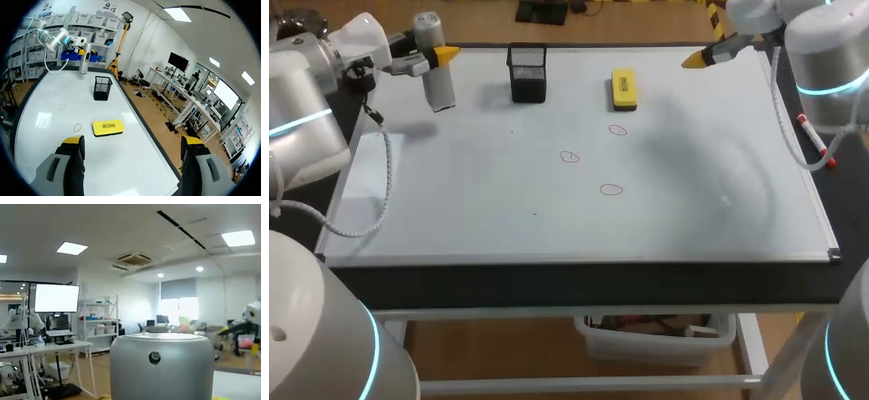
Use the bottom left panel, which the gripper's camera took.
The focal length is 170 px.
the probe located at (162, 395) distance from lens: 6.0 centimeters
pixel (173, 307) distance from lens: 561.5 centimeters
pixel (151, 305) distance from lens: 632.7 centimeters
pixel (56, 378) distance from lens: 248.1 centimeters
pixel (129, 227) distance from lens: 286.5 centimeters
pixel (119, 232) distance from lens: 308.0 centimeters
